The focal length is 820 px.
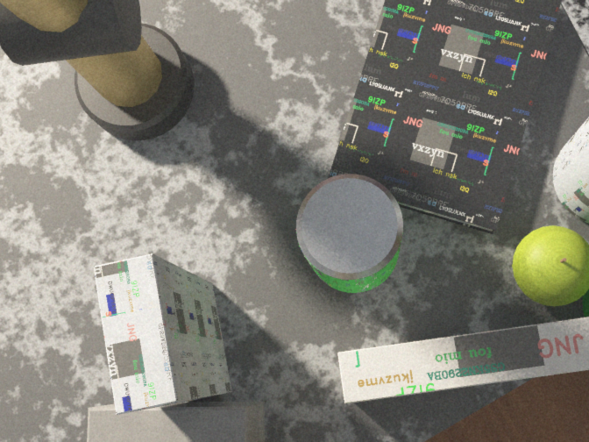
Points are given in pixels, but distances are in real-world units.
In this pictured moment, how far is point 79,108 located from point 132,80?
0.349 ft

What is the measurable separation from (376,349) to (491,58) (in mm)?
264

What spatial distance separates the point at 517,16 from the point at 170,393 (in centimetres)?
41.6

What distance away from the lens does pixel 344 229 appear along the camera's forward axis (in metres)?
0.56

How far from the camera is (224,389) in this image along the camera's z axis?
627 mm

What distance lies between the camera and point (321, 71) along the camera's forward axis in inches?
27.37

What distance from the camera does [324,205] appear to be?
0.56 metres

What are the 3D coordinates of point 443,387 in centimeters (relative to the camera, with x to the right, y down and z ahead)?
(10.1, 11.4, 55.5)

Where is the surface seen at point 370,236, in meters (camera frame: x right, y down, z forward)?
(0.052, 0.010, 0.555)

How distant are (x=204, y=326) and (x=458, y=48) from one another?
0.997ft

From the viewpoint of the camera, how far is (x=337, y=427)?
642 mm

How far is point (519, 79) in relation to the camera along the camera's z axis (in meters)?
0.66

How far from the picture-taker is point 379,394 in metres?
0.56

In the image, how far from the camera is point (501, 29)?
0.67 m

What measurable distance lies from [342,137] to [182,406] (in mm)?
245

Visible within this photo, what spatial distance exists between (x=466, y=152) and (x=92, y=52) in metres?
0.30

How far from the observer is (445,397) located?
638mm

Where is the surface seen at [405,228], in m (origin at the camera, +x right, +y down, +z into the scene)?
(0.091, 0.006, 0.665)
